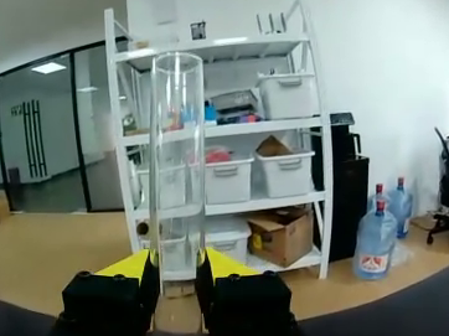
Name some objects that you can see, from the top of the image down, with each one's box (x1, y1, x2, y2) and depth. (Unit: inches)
white metal shelf: [114, 33, 308, 72]; 54.3 in
white plastic storage bin: [258, 73, 319, 119]; 49.5 in
white metal shelf: [122, 117, 321, 146]; 51.6 in
white plastic storage bin: [257, 151, 314, 198]; 51.5 in
white plastic storage bin: [206, 156, 254, 205]; 53.2 in
large blue water bottle: [388, 177, 412, 238]; 56.9 in
white metal shelf: [134, 191, 325, 221]; 52.8 in
large blue water bottle: [353, 198, 397, 280]; 45.6 in
cardboard box: [248, 207, 313, 267]; 52.5 in
white plastic storage bin: [206, 217, 251, 264]; 55.6 in

